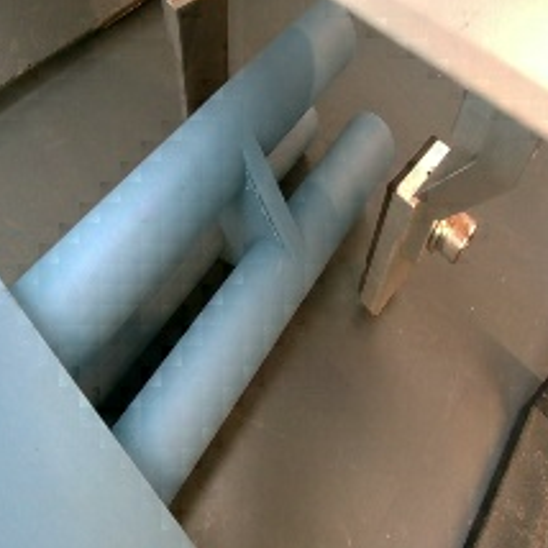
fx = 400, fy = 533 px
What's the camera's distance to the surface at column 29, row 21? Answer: The camera is 16.4 cm from the surface at column 29, row 21.
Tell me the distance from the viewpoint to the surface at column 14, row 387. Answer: Approximately 6.3 cm.
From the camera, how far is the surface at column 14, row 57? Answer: Looks like 16.2 cm.
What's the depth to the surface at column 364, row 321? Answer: About 13.7 cm.
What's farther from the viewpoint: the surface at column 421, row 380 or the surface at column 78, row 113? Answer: It's the surface at column 78, row 113.
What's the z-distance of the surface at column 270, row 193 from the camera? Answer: Somewhere near 10.5 cm.
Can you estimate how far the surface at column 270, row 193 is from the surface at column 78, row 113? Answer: 11.1 cm
